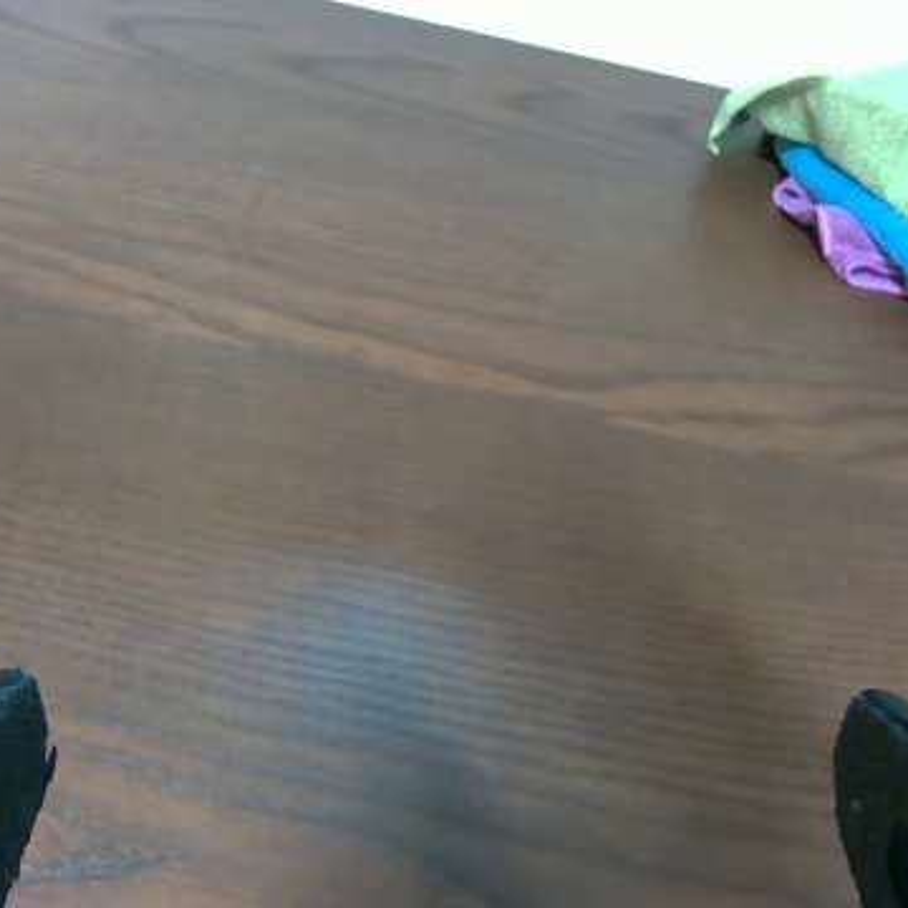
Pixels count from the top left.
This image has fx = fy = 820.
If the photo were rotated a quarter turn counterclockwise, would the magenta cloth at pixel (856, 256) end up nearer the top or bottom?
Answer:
top
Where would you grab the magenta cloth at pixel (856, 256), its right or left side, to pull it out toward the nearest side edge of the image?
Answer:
right
